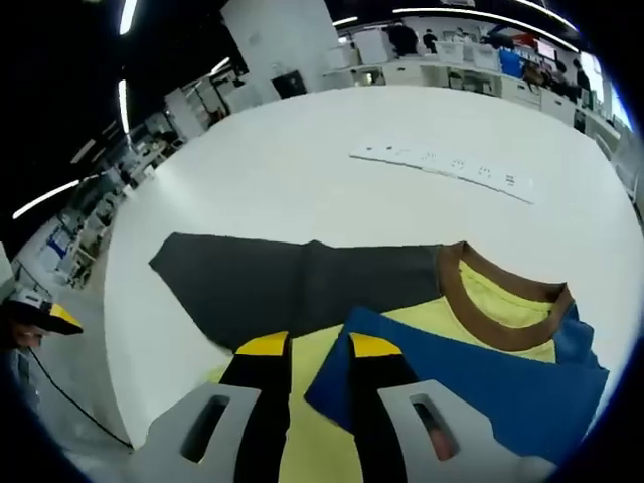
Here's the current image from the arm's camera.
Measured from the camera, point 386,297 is 16 cm away.
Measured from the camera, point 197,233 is 32 cm away.
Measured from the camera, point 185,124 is 411 cm away.
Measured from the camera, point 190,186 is 51 cm away.
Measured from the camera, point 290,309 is 18 cm away.
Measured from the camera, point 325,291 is 18 cm away.
